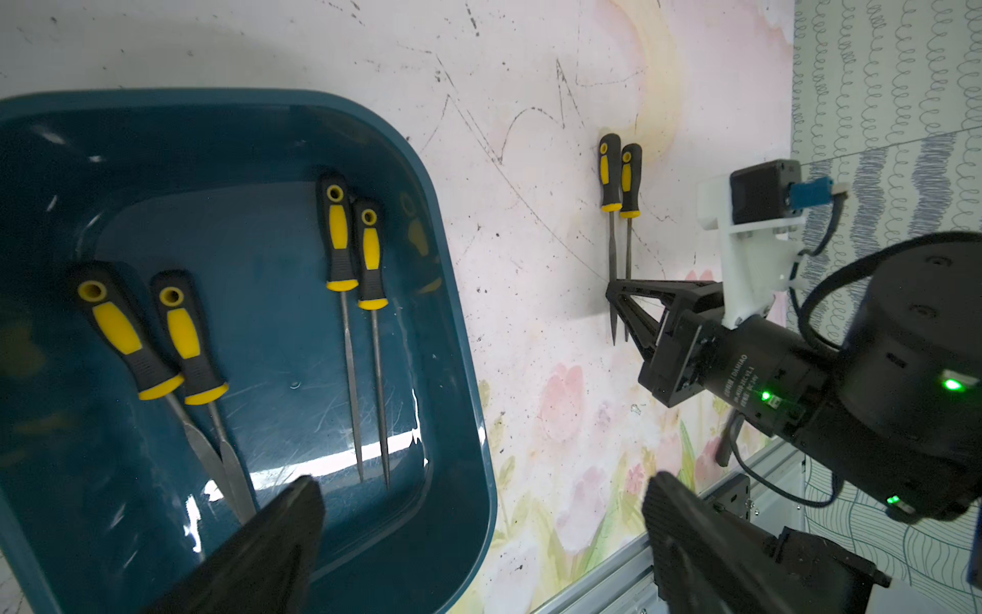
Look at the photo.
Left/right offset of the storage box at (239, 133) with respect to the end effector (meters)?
0.104 m left
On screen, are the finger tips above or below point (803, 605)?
above
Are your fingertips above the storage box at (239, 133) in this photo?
no
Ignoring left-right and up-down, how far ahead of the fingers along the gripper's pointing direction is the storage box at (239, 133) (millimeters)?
approximately 99 mm
